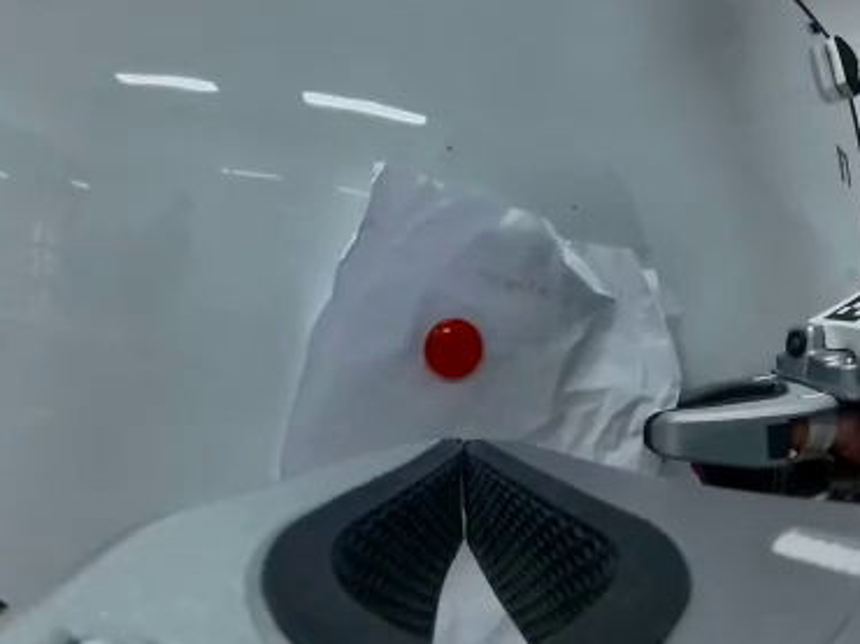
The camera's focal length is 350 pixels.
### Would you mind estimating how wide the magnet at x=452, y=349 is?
About 3.0 centimeters, judging by the image.

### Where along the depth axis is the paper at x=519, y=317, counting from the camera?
Looks like 18.8 centimeters.

